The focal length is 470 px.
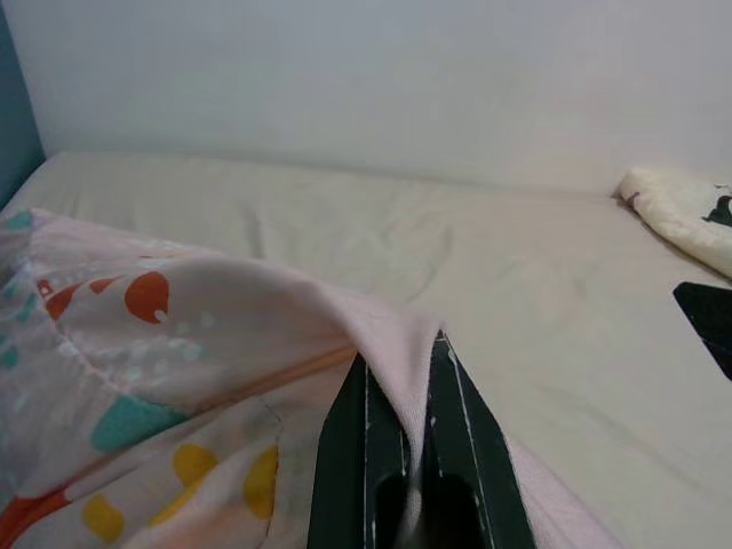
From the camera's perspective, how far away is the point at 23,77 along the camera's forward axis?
0.77 metres

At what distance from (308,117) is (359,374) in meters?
0.87

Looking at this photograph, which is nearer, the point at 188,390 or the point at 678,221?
the point at 188,390

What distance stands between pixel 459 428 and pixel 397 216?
31.87 inches

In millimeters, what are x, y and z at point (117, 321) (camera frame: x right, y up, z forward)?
(-80, -16, 147)

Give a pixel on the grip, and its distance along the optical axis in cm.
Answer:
(463,440), 7.1 cm

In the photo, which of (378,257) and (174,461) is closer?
(174,461)

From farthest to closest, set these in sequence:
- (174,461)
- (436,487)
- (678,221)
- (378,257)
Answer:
(678,221)
(378,257)
(174,461)
(436,487)

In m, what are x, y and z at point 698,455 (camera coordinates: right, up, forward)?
(0.419, -0.235, 0.591)

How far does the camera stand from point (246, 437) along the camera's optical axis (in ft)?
0.43

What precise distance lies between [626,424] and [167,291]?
0.64 m

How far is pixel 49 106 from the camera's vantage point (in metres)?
0.81

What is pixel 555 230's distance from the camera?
96.5 centimetres

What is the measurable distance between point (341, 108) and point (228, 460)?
838 mm

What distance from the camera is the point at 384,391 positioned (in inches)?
3.12

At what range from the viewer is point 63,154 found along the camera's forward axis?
82.1 cm

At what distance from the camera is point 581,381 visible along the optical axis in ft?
2.11

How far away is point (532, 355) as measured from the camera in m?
0.67

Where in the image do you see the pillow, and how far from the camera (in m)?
(149, 342), 0.140 m
